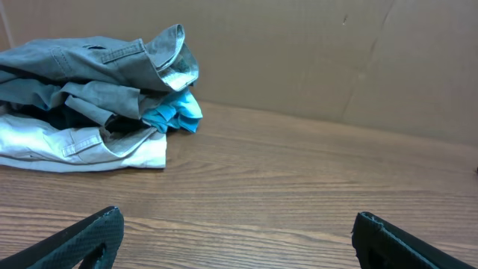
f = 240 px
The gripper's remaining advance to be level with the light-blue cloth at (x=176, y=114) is 13.4 inches.
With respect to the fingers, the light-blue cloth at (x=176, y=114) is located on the left.
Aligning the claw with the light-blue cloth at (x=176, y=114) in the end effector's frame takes 4.5 inches left and 3.5 inches down.
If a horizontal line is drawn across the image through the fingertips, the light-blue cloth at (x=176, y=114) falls above it.
